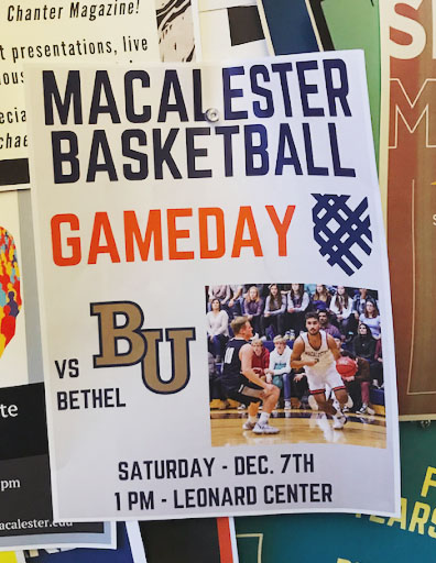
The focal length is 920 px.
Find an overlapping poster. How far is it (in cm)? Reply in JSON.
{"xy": [156, 293], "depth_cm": 56.5}
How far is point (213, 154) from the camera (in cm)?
56.2
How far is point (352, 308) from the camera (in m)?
0.57
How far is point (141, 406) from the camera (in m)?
0.57
